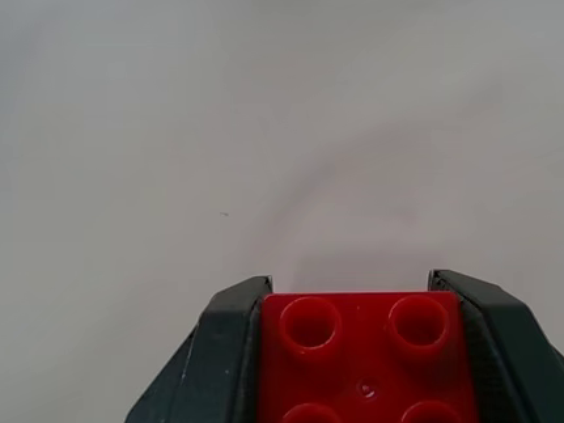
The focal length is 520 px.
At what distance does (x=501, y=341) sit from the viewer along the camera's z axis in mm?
65

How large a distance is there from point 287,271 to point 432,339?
5.4cm

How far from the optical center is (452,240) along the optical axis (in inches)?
4.91

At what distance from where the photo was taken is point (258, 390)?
0.238ft

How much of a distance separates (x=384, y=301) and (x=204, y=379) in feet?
0.10

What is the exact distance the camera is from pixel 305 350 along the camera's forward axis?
0.239 feet

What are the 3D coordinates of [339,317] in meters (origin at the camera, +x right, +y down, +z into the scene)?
(0.009, 0.016, 0.076)

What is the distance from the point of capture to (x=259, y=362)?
0.245 feet

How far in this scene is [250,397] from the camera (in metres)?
0.07

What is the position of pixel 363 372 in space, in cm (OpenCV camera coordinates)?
(1.2, 2.3, 7.3)

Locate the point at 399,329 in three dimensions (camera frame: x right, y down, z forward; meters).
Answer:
(0.018, 0.018, 0.075)

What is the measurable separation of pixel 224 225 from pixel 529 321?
0.269 feet

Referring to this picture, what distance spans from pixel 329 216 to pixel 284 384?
0.07m

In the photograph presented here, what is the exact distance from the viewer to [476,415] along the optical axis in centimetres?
6.8

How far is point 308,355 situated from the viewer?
73 millimetres

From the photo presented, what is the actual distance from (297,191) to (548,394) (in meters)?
0.09

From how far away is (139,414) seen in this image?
0.201 ft
